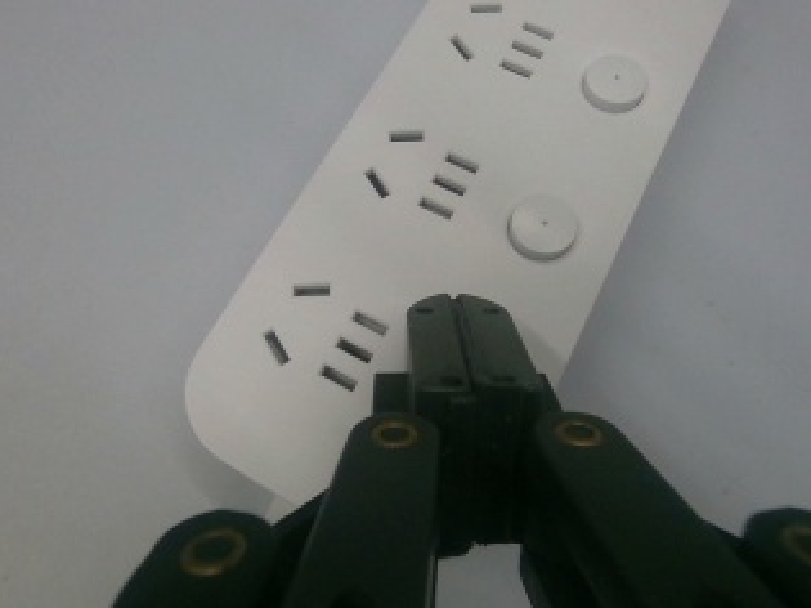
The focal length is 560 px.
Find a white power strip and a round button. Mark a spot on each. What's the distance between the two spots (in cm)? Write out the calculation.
White power strip: pixel (472, 197), depth ≈ 12.1 cm
Round button: pixel (616, 78), depth ≈ 12.8 cm
Difference in the image plane ≈ 4.5 cm
Depth difference = 12.8 − 12.1 = 0.7 cm
Distance = √(difference in the image plane² + depth difference²) = √(4.5² + 0.7²) = 4.6 cm
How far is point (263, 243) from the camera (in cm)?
15.3
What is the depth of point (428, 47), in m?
0.134
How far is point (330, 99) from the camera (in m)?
0.168
